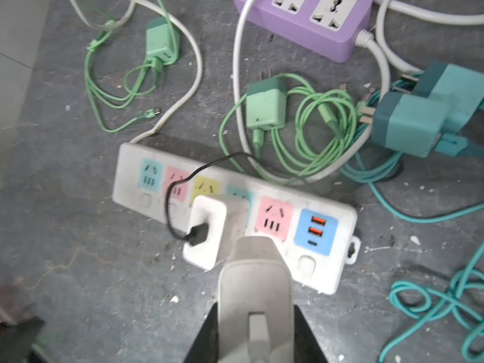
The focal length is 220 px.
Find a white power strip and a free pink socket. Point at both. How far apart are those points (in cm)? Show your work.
White power strip: pixel (308, 224), depth ~ 20.4 cm
Free pink socket: pixel (274, 210), depth ~ 21.6 cm
Gap across the image ~ 3.3 cm
Depth gap = 21.6 - 20.4 = 1.2 cm
Distance = sqrt(gap across the image**2 + depth gap**2) = sqrt(3.3**2 + 1.2**2) = 3.5 cm
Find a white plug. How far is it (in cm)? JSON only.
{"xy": [221, 210], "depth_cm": 17.4}
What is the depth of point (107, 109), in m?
0.358
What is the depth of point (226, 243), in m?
0.189
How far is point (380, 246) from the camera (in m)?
0.213
